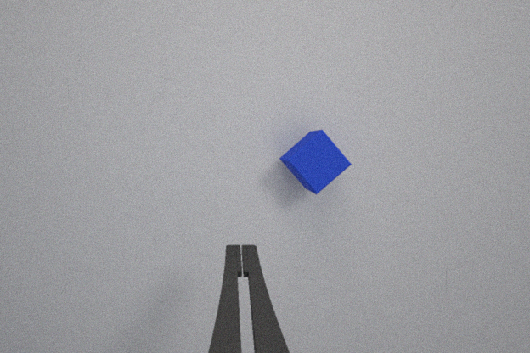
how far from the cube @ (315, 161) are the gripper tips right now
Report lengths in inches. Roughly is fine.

The gap from the gripper tips to the cube @ (315, 161) is around 3 in.

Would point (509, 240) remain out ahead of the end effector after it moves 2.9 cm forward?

Yes

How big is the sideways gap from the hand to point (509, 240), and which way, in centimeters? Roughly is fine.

Measured left/right from the fingertips, point (509, 240) sits 22 cm right.

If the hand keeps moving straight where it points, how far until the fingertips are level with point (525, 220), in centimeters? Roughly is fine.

Along the gripper's pointing direction, point (525, 220) lies ahead of the fingertips by 7 cm.

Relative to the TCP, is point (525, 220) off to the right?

Yes

